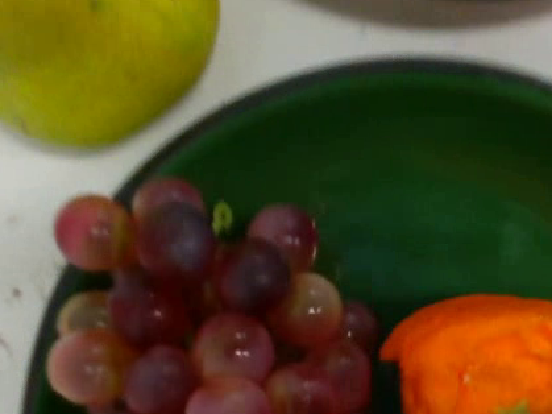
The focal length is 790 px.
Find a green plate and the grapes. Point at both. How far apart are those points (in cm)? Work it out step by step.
Green plate: at (542, 177), depth ≈ 23.4 cm
Grapes: at (200, 334), depth ≈ 20.0 cm
Gap across the image ≈ 10.3 cm
Depth gap = 23.4 - 20.0 = 3.4 cm
Distance = √(gap across the image² + depth gap²) = √(10.3² + 3.4²) = 10.8 cm
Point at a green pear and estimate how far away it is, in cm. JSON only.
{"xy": [81, 57], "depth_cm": 21.1}
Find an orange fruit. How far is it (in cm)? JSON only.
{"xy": [503, 400], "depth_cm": 17.6}
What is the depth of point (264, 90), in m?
0.228
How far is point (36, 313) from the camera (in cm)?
25.1
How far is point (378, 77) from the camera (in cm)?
22.4
